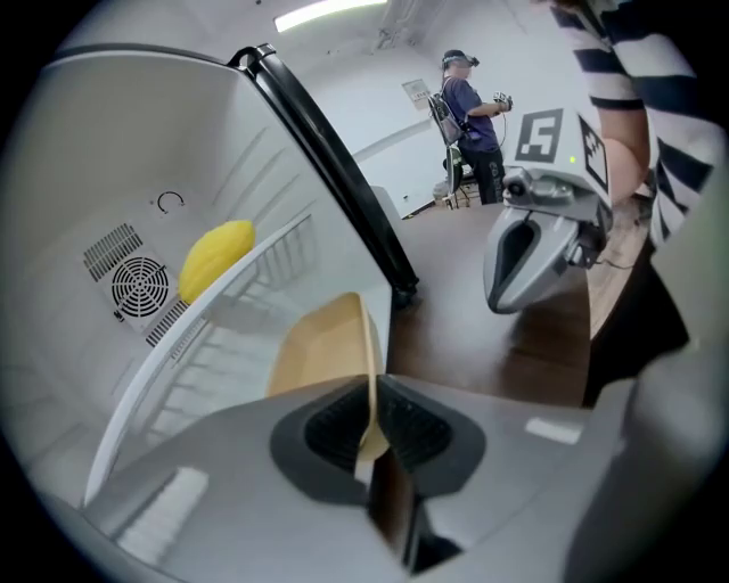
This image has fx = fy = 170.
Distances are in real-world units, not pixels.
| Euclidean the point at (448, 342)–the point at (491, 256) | 13.1 cm |
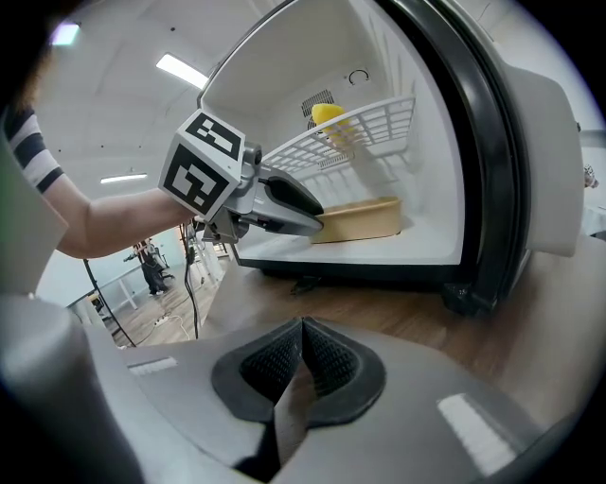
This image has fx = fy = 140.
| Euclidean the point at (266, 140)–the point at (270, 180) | 31.3 cm |
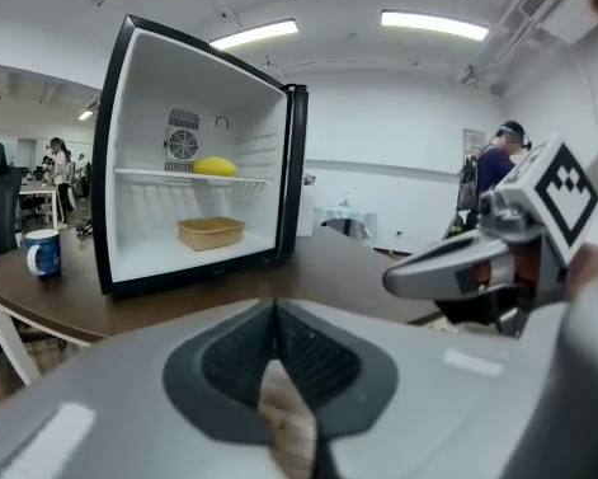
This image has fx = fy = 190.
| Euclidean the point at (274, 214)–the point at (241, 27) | 328.3 cm |
